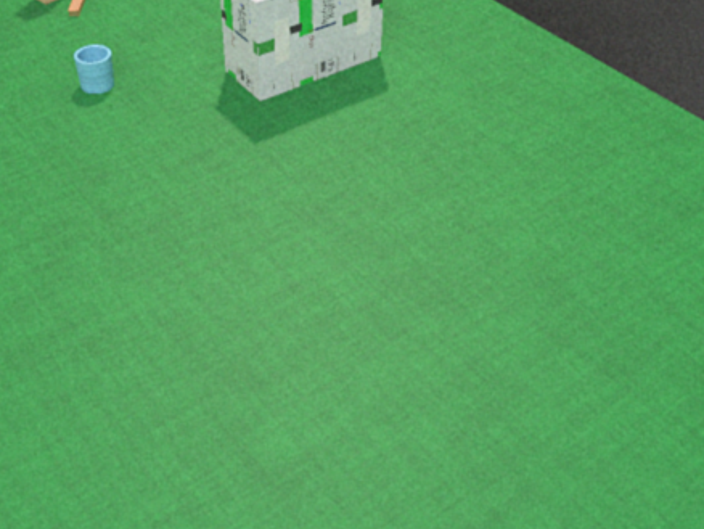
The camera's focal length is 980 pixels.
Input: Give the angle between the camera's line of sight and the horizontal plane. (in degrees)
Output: 44
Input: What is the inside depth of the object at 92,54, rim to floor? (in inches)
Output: 1
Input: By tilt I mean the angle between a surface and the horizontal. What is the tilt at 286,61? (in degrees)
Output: 90
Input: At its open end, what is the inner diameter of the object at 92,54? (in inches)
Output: 1
